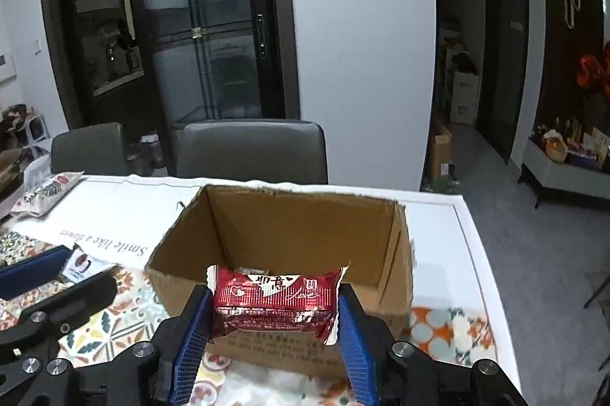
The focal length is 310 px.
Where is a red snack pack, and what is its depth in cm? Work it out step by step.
Location: (247, 302)
Edge pixels: (214, 304), (337, 305)
Apparent size = √((337 - 214)² + (305 - 304)²) = 123 px
Real size ≈ 4.5 cm
Depth = focal length · real size / apparent size = 310 · 4.5 / 123 = 11.3 cm
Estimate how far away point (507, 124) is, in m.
2.060
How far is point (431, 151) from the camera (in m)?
1.295
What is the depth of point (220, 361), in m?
0.329
